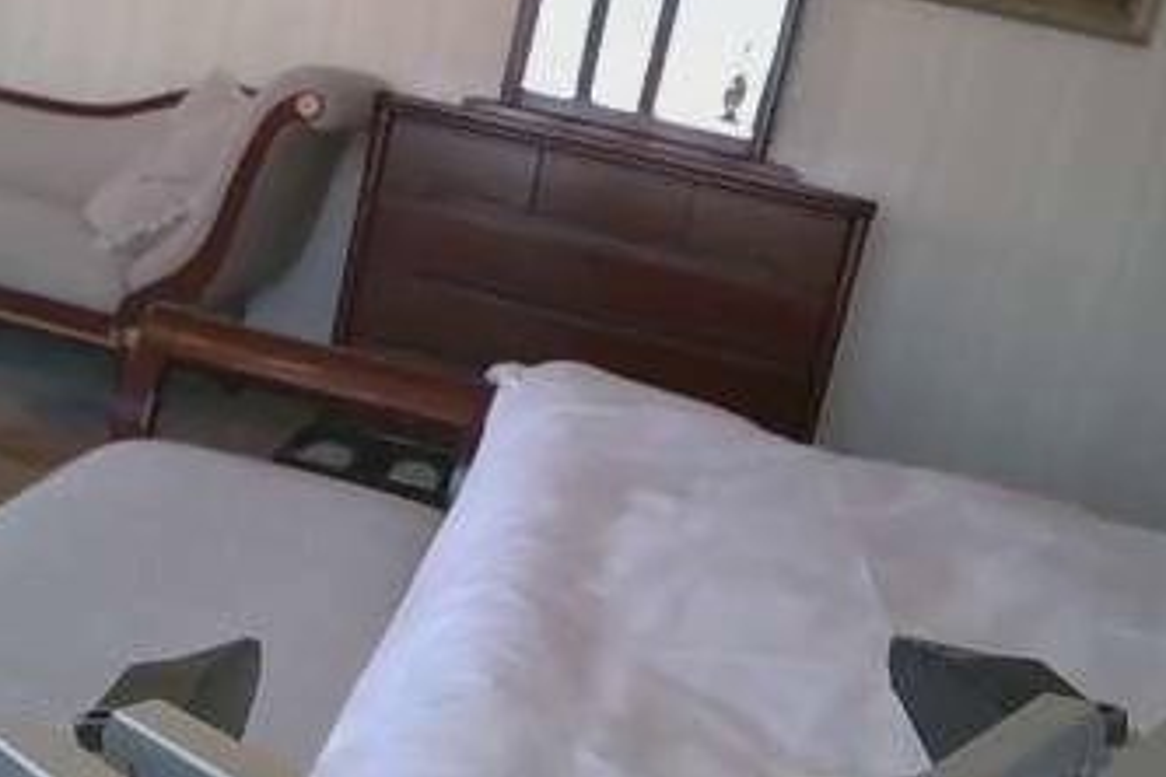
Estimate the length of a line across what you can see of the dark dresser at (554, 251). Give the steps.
Real span ~ 113.4 cm
Opposite edges: (359, 210), (846, 312)
Span in pixels = sqrt((846 - 359)**2 + (312 - 210)**2) = 498 px
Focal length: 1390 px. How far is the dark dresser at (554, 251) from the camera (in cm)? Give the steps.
Distance from the camera = focal length * real span / span in pixels = 1390 * 113.4 / 498 = 316.5 cm
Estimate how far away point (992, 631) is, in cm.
107.3
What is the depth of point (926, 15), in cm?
345.1
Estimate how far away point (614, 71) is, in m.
3.524
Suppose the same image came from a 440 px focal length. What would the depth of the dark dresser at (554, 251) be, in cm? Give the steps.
Distance from the camera = focal length * real span / span in pixels = 440 * 113.4 / 498 = 100.2 cm
